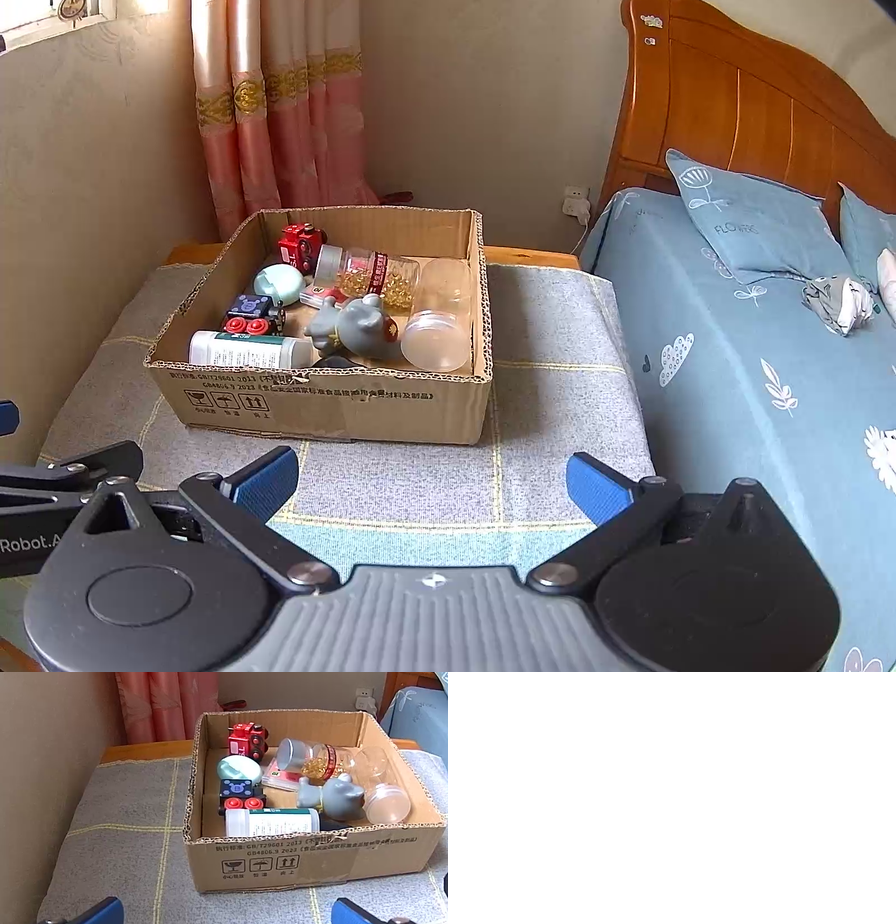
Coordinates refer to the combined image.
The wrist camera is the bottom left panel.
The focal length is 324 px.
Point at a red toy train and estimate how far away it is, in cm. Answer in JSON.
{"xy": [249, 739], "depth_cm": 41.9}
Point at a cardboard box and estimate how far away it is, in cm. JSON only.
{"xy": [311, 862], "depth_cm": 28.7}
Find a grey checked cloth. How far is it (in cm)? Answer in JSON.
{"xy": [127, 810], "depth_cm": 39.3}
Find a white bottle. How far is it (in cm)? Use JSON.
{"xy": [270, 822], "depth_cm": 27.9}
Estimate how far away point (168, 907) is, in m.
0.31
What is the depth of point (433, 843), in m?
0.28
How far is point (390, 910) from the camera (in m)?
0.29
